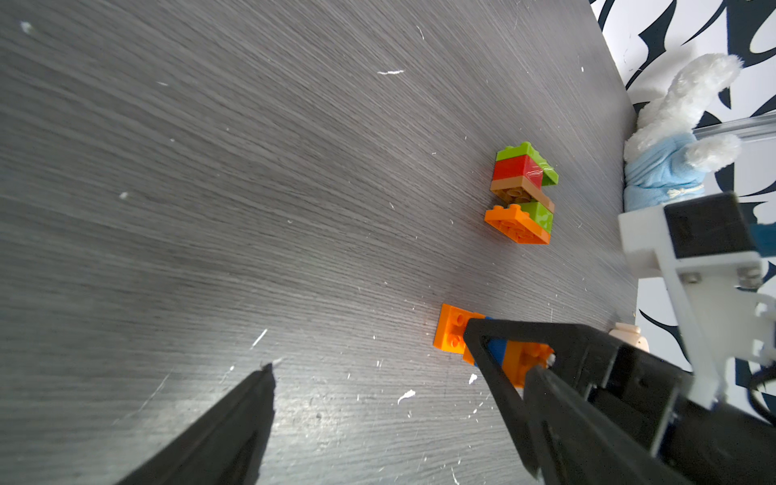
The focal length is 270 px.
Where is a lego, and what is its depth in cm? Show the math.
Pixel: (515, 189)
Edges: (491, 184), (546, 196)
Apparent size = √((546 − 491)² + (196 − 184)²) = 56 px
Real size ≈ 5.2 cm
Distance from the camera = focal length × real size / apparent size = 270 × 5.2 / 56 = 25.1 cm
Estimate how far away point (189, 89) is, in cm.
12.1
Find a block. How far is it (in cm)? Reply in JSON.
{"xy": [513, 221], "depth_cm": 23.4}
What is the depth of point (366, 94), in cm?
17.6
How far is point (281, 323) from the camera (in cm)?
14.3
